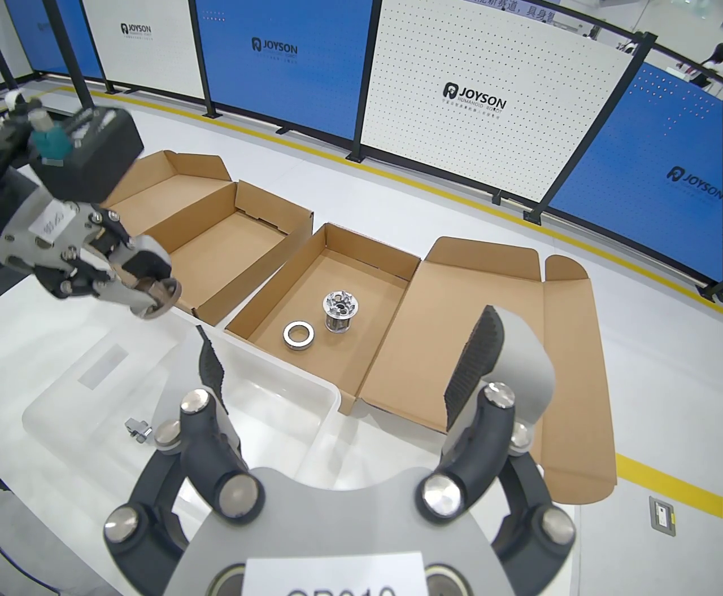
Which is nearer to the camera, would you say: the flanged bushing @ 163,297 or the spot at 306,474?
The flanged bushing @ 163,297
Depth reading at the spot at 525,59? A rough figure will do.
4 feet
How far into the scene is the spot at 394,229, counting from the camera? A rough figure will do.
5 feet
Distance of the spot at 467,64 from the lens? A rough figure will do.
4 feet
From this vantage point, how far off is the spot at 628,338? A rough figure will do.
4 feet
